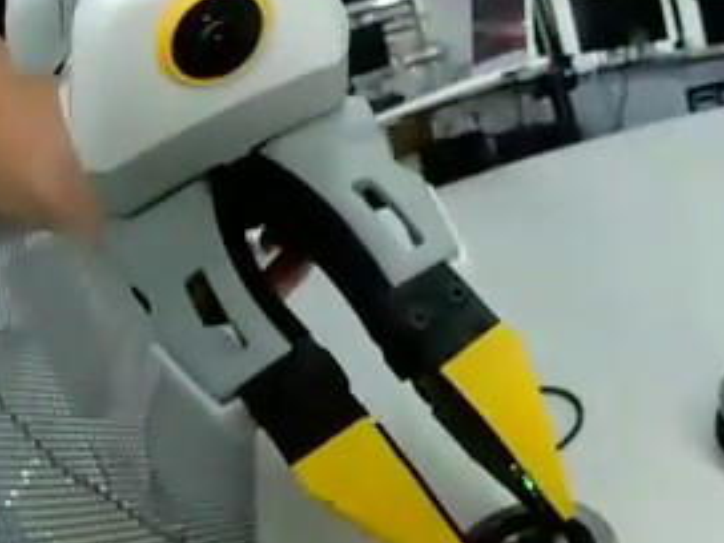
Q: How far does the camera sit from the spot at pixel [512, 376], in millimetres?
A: 123 mm
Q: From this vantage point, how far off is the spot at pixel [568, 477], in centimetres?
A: 15.4 cm
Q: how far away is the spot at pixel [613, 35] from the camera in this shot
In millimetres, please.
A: 2273 mm
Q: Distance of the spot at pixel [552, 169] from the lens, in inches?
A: 22.6 in
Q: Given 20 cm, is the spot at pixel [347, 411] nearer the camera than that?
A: yes
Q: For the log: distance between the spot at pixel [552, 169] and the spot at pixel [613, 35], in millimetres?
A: 2171 mm
